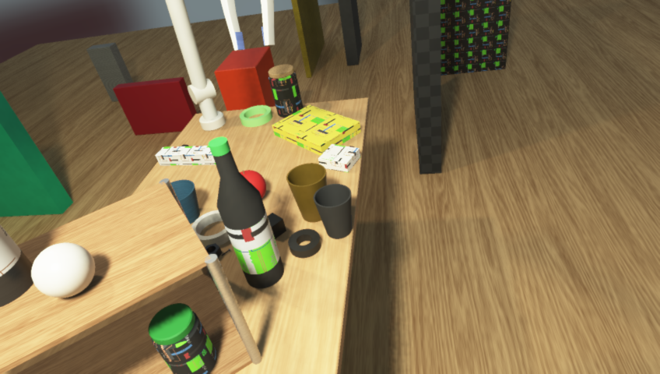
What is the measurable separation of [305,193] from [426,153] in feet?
4.04

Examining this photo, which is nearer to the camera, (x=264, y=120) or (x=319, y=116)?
(x=319, y=116)

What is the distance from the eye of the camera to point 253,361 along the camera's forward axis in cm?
67.6

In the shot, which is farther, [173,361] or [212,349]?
[212,349]

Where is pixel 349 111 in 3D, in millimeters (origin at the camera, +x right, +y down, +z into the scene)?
(62, -236, 1342)

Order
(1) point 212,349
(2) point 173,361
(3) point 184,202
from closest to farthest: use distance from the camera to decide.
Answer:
(2) point 173,361, (1) point 212,349, (3) point 184,202

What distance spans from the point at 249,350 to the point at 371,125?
2.02m

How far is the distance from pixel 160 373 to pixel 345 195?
45.8cm

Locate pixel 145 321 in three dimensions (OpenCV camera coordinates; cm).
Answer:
(-33.8, 24.5, 77.9)

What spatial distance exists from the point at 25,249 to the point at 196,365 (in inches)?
12.05

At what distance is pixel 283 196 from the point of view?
3.392ft

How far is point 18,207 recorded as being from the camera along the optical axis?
2.30m

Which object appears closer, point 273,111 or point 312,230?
point 312,230

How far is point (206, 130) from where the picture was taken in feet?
4.55

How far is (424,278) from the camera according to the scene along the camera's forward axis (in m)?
1.56

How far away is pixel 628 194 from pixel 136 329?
6.080ft

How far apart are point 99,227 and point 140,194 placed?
8.3cm

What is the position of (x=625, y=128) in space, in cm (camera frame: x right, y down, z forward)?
(146.1, -29.1, 210.9)

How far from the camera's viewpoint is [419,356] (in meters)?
1.32

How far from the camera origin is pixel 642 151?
194.2 cm

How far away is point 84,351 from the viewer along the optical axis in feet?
2.44

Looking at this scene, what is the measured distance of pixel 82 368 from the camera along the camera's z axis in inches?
28.23

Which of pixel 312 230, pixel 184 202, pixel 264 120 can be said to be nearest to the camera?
pixel 312 230
